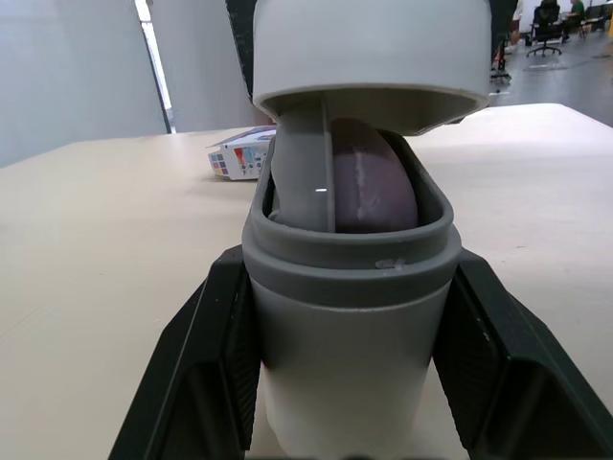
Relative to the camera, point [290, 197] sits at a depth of 0.07 metres.
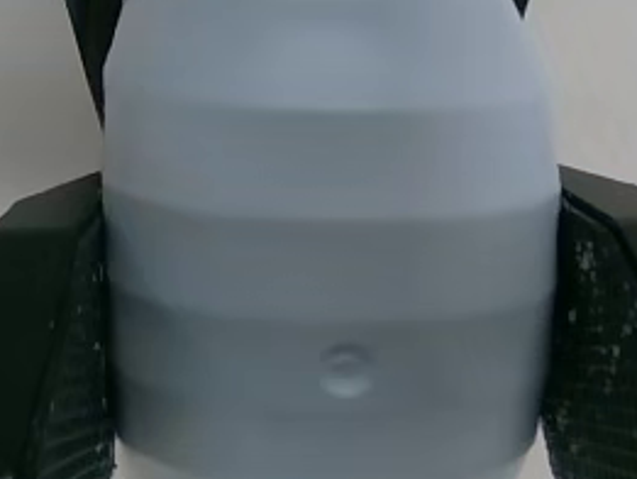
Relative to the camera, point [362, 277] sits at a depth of 0.08 metres.
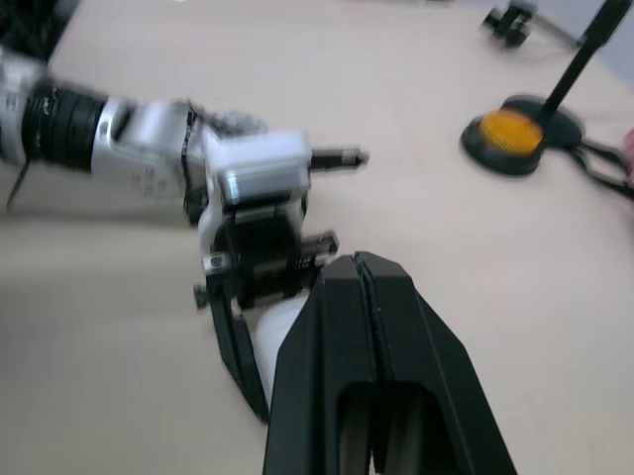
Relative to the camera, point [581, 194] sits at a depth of 0.40 metres.
